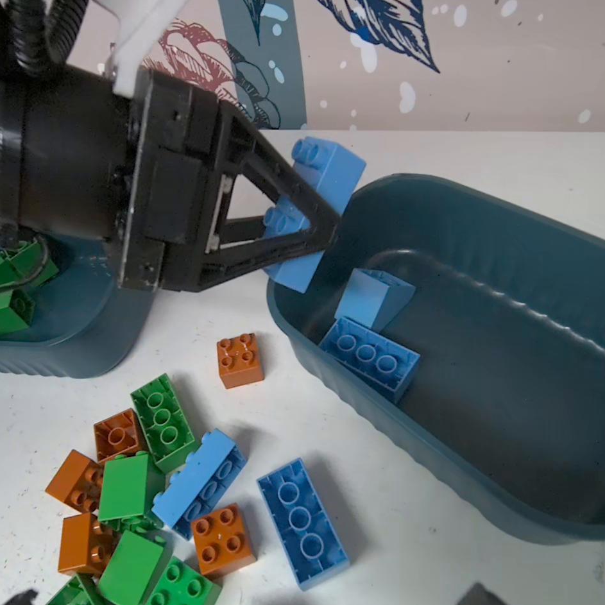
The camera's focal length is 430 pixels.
To get the green brick at pixel (159, 412) over to the blue lego at pixel (317, 556), would it have to go right or left in the image?
right

Which direction on screen, down or up, brings the blue lego at pixel (317, 556) to the green brick at pixel (159, 412)?
up

Pick the brown lego at pixel (219, 532) as your reference: is the blue lego at pixel (317, 556) to the left or to the right in the frame?
right

Does the brown lego at pixel (219, 532) span less than 70 mm in width? Answer yes or no.
yes

Ignoring left and right, is the green brick at pixel (159, 412) up or down from the brown lego at pixel (219, 532) in the picture?
up

